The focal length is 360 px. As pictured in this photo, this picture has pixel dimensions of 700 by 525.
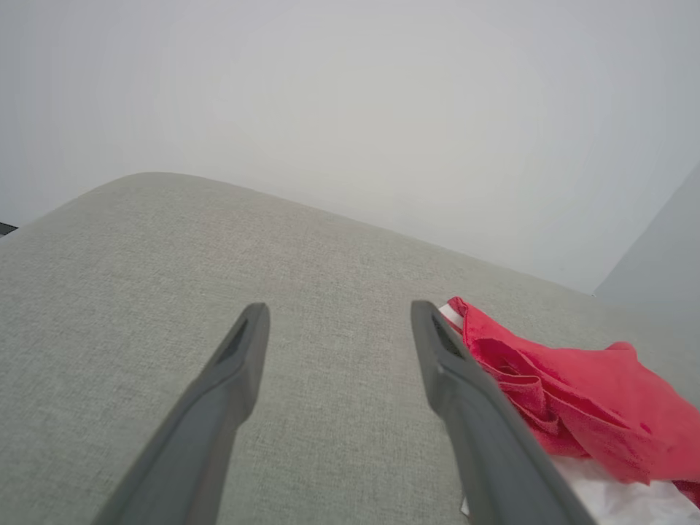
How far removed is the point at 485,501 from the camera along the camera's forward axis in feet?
0.19

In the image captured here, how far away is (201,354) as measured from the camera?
0.24 meters

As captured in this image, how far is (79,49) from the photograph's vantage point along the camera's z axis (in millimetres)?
618

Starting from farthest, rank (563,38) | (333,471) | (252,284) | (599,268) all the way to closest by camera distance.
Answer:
1. (599,268)
2. (563,38)
3. (252,284)
4. (333,471)

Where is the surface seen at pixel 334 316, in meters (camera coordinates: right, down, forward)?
(-0.013, 0.046, 0.303)

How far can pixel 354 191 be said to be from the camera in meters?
0.71

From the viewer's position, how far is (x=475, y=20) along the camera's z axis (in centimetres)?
55.7

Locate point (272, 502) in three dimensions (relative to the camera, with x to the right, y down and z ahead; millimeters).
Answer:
(-41, 128, 181)

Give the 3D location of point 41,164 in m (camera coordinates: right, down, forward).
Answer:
(-0.652, -0.209, 0.730)

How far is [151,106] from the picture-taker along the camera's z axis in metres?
0.66

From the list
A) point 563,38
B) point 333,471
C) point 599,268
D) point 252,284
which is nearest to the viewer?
point 333,471

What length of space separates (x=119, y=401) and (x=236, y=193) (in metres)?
0.34

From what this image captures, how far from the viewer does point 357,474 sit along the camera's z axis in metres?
0.20

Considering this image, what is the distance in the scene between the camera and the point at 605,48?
562 mm

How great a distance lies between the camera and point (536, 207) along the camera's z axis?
70.2 centimetres

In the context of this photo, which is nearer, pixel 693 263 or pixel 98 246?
pixel 98 246

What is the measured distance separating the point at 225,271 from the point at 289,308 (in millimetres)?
71

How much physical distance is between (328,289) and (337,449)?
0.15 m

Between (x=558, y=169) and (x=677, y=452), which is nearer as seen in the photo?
(x=677, y=452)

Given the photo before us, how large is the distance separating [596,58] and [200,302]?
0.69 metres

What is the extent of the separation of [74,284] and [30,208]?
751 millimetres

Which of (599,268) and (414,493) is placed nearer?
(414,493)

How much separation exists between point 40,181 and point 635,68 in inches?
45.73
